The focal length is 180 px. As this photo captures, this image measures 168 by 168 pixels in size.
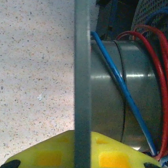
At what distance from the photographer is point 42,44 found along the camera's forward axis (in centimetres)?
32.0

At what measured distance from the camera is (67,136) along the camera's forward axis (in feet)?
0.278

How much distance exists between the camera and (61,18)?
0.338 metres

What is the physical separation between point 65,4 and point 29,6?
0.071m

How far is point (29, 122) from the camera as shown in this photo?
301 mm

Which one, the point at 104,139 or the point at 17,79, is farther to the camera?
the point at 17,79

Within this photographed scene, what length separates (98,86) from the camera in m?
0.119

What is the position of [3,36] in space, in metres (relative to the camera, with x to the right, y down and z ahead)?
(-0.137, -0.080, 0.296)

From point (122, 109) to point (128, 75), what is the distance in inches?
0.93

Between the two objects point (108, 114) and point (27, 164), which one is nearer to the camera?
point (27, 164)

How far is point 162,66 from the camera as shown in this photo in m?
0.126

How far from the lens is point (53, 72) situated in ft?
1.062

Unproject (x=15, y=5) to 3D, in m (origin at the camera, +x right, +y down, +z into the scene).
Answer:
(-0.122, -0.139, 0.307)

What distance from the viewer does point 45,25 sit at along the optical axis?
0.325 metres

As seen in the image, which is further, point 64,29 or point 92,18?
point 92,18

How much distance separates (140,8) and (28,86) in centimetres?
21.2
